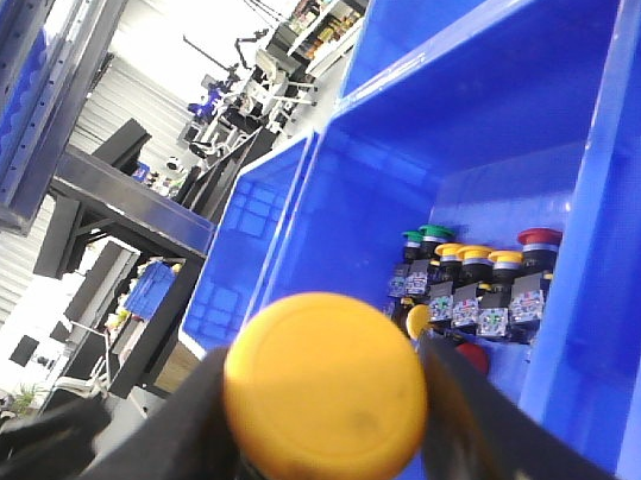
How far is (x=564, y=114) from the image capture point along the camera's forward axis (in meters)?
0.446

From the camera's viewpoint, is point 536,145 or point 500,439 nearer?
point 500,439

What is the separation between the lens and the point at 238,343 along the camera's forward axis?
104 millimetres

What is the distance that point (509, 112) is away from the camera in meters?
0.474

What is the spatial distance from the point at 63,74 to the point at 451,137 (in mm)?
689

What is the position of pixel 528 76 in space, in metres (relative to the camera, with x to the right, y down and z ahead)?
(0.147, -0.116, 0.411)

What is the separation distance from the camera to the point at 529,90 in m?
0.432

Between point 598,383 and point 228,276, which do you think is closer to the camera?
point 598,383

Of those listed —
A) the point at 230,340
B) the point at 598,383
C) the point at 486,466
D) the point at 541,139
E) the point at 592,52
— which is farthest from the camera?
the point at 230,340

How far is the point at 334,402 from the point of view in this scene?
9.7 centimetres

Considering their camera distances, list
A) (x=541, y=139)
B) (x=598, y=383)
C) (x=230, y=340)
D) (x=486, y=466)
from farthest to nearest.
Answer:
(x=230, y=340), (x=541, y=139), (x=598, y=383), (x=486, y=466)

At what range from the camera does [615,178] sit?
24.2 centimetres

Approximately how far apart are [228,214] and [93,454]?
75.8cm

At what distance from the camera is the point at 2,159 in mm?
901

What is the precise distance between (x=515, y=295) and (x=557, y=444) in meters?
0.404

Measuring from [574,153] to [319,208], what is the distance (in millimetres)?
270

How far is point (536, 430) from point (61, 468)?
1.084ft

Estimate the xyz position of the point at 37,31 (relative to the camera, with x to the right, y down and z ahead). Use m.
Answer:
(-0.333, -0.246, 0.690)

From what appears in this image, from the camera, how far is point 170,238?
1.142 metres

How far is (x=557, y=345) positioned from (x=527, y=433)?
6.41 inches

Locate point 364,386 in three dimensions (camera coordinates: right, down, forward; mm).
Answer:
(7, 25, 99)

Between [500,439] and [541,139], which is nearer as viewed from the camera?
[500,439]

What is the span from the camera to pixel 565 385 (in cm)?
22.9
